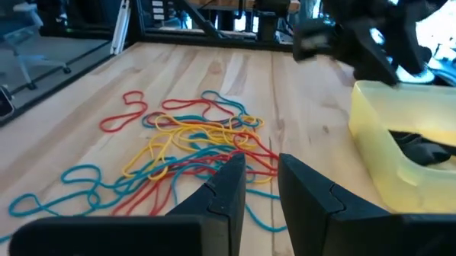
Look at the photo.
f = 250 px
Q1. Give me the side offset to the translucent yellow bin at (441, 113), measured from the fingertips. Answer in m.
A1. 0.290 m to the right

Q2. Along the gripper's pointing direction, would the translucent yellow bin at (441, 113) lie beyond a 0.14 m advance? Write 1 for yes and 0 for no.
A2. 1

